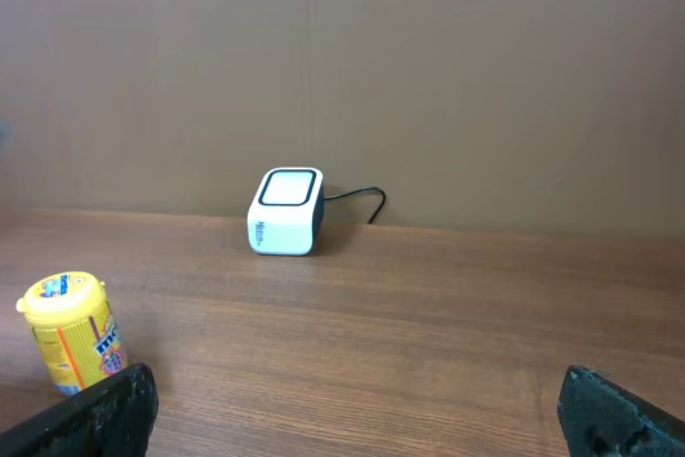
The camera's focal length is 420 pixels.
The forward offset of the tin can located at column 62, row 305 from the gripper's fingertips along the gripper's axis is nineteen centimetres.
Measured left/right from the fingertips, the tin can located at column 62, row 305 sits twenty-three centimetres left.
